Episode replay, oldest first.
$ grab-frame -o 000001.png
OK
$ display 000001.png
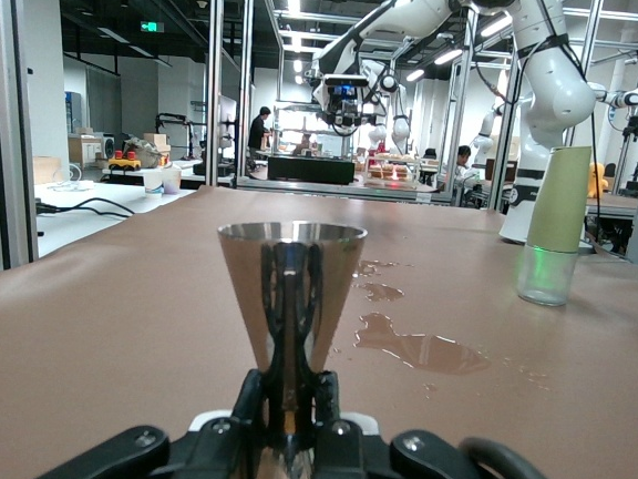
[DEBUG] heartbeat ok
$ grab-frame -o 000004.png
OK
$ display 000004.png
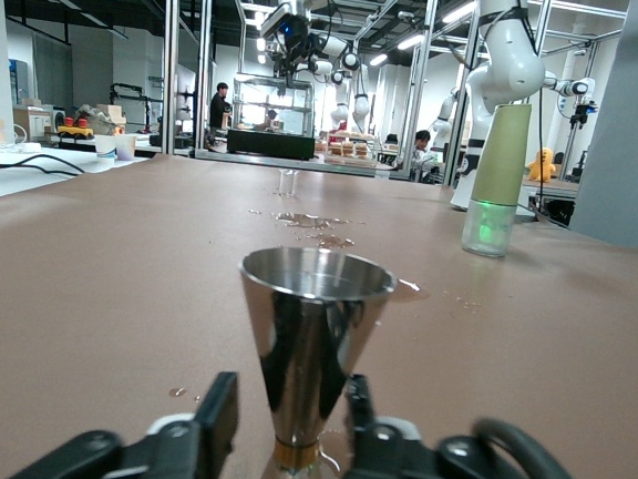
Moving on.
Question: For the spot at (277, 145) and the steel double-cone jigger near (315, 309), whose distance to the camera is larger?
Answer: spot at (277, 145)

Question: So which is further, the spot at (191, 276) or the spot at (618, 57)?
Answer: spot at (618, 57)

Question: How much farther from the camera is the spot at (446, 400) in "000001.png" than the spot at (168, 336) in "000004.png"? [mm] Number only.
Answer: 53

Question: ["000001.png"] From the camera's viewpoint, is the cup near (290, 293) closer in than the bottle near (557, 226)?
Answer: yes

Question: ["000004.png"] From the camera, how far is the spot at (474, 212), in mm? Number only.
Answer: 693

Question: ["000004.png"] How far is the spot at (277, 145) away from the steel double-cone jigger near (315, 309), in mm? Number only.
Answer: 2344

